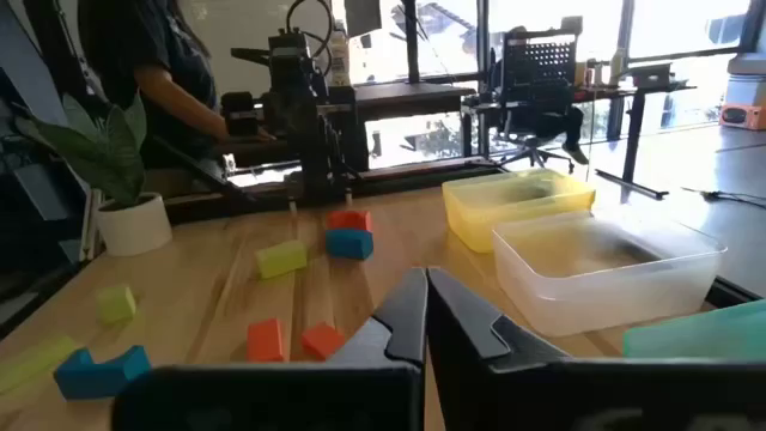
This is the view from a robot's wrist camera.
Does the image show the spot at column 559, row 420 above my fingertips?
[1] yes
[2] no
2
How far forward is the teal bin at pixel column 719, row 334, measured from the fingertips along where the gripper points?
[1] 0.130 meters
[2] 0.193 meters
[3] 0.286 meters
1
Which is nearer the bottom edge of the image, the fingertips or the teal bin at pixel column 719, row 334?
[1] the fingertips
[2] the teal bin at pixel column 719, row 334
2
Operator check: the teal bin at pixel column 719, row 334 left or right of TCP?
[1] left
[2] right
2
